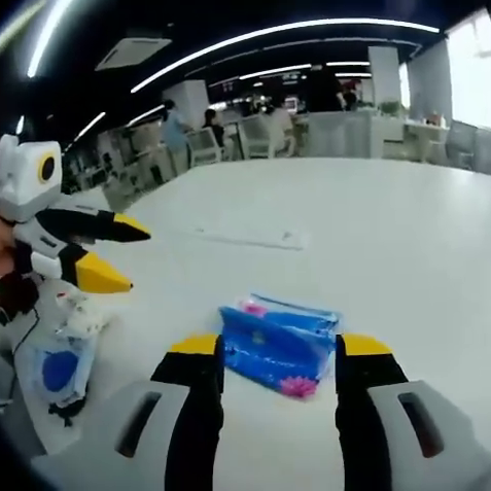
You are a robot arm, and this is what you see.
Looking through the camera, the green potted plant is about 98 inches away.
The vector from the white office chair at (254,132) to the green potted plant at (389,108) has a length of 81 inches.
